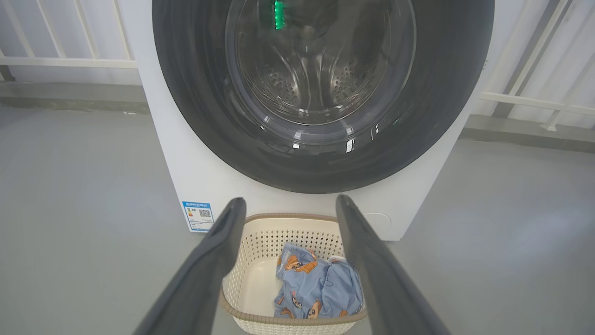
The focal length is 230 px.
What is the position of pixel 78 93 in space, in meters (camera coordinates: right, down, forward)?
(-1.126, -0.357, 1.152)

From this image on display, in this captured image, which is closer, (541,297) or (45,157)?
(541,297)

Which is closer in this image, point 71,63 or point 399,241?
point 399,241

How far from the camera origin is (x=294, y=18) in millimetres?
367

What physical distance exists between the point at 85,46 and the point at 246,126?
4.109 ft

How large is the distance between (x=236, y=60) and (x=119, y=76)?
1.252 meters

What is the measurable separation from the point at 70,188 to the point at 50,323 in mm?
460

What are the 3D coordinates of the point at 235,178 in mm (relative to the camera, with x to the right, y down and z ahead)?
(-130, 35, 499)

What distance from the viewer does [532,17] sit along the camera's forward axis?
103.0 cm

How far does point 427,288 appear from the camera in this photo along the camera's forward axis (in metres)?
0.539

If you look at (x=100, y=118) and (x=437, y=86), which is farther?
(x=100, y=118)

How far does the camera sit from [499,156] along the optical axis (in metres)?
1.090

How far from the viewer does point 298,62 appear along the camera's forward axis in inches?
16.25

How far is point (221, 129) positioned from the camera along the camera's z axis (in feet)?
1.308

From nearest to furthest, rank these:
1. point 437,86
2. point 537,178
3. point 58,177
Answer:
point 437,86 → point 58,177 → point 537,178

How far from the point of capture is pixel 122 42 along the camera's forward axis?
3.500ft

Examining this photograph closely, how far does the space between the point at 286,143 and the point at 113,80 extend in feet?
4.376

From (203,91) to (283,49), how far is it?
0.153 m

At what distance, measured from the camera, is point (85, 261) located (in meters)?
0.542

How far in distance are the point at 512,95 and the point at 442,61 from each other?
1346 millimetres

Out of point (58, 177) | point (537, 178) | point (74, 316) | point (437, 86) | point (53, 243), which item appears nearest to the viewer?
point (437, 86)

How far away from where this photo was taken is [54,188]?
0.727 m

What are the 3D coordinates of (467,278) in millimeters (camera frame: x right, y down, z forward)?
(434, 292, 570)
